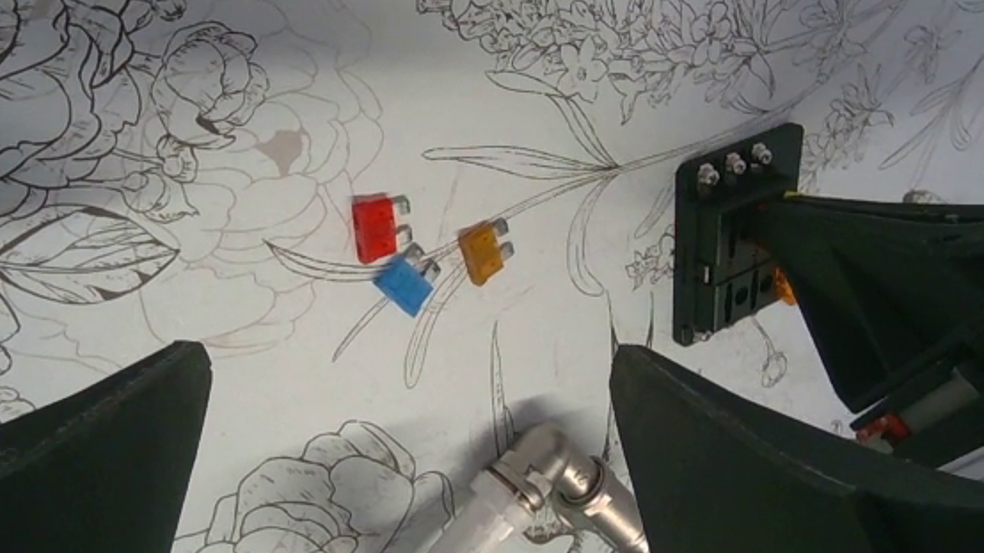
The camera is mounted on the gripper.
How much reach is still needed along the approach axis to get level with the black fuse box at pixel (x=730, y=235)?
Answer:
around 10.3 centimeters
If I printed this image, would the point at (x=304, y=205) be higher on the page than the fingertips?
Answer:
yes
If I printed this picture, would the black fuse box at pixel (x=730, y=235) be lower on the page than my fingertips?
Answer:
no
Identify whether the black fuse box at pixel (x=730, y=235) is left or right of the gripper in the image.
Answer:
right
